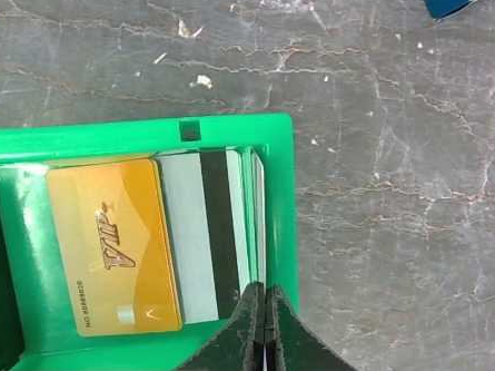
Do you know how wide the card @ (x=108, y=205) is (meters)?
0.051 meters.
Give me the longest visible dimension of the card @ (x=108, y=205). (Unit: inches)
3.2 inches.
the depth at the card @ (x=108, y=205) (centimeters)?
19.3 centimeters.
